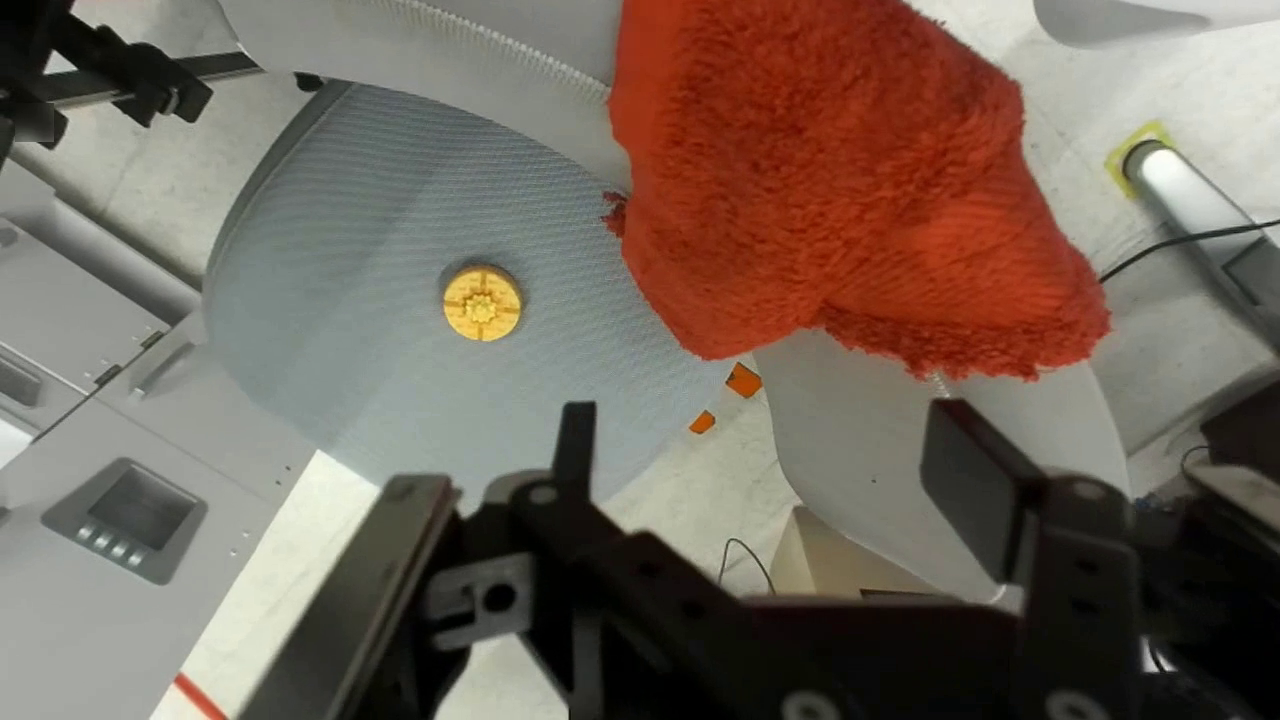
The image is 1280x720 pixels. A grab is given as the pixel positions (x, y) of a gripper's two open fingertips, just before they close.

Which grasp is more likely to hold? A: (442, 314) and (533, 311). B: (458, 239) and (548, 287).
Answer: A

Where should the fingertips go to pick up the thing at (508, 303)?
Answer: [[440, 280], [528, 323]]

